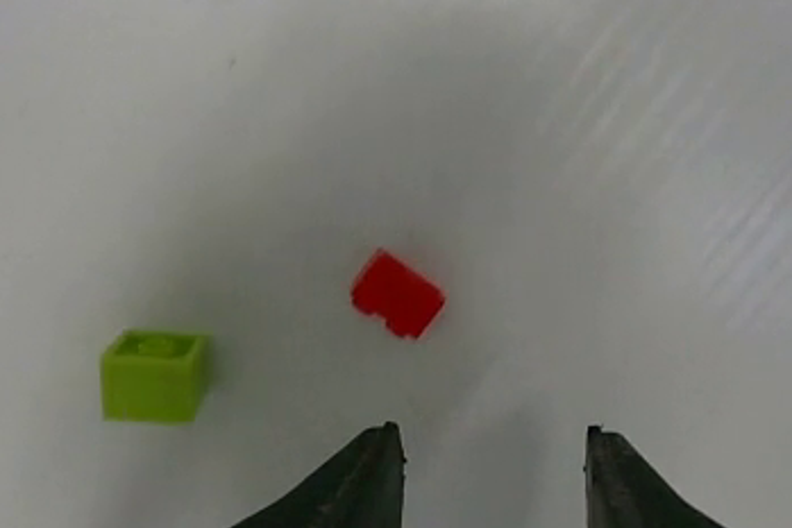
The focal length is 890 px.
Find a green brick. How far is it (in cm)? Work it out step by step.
Location: (155, 370)
Edges: (150, 419), (157, 331)
Span in the image = √((157 − 150)² + (419 − 331)²) = 88 px
Real span ≈ 1.7 cm
Depth = focal length × real span / span in the image = 890 × 1.7 / 88 = 17.2 cm
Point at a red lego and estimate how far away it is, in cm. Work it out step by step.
Location: (389, 291)
Edges: (362, 274), (431, 321)
Span in the image = √((431 − 362)² + (321 − 274)²) = 83 px
Real span ≈ 1.6 cm
Depth = focal length × real span / span in the image = 890 × 1.6 / 83 = 17.2 cm
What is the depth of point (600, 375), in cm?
18.8
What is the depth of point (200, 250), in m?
0.169
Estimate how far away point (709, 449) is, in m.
0.197
